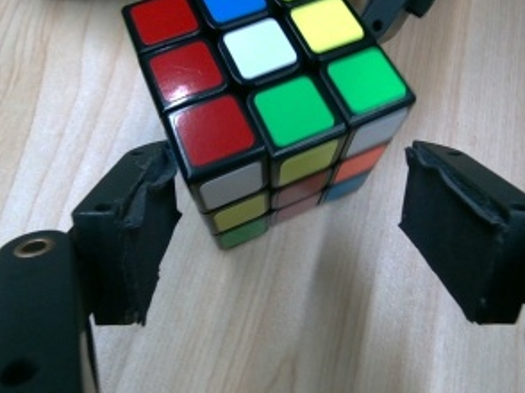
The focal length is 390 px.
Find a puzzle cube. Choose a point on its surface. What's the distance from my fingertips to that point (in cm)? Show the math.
Where the fingertips would meet: pixel (299, 185), depth ~ 11.2 cm
Puzzle cube: pixel (284, 97), depth ~ 8.2 cm
Forward = object depth - fingertip depth = 8.2 - 11.2 = -3.0 cm
Right of the fingertips ~ -0.6 cm
Down from the fingertips ~ -1.9 cm
Total distance = sqrt(forward**2 + right**2 + down**2) = sqrt((-3.0)**2 + (-0.6)**2 + (-1.9)**2) = 3.6 cm
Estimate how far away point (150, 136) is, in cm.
15.1
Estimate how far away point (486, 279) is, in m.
0.072
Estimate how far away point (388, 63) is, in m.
0.085
